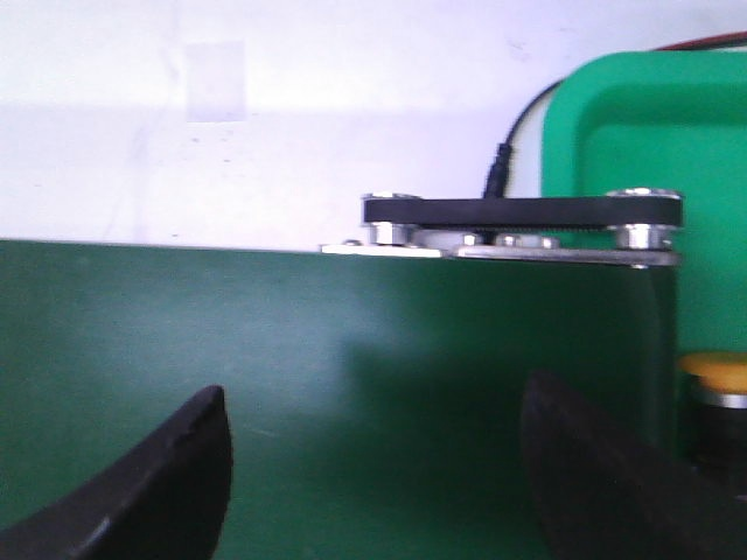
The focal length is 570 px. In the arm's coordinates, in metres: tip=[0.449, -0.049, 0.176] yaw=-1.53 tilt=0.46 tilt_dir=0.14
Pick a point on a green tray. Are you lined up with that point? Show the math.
Green tray: at (639, 119)
Where the gripper would land: (396, 379)
Offset right in the picture ≈ 0.113 m
Offset up in the picture ≈ 0.111 m
Picture right, in the arm's axes = (cos(yaw), sin(yaw)) = (cos(-1.53), sin(-1.53)) = (0.041, -0.999)
Picture up, in the arm's axes = (-sin(yaw), cos(yaw)) = (0.999, 0.041)
Move = offset right × picture right + offset up × picture up = 0.113 × (0.041, -0.999) + 0.111 × (0.999, 0.041) = (0.116, -0.108) m
New position = tip + move = (0.449, -0.049) + (0.116, -0.108) = (0.565, -0.157) m
Length of the move = √(0.116² + (-0.108)²) = 0.158 m
Lined up (within 0.02 m)? 0.158 ≥ 0.02, so no
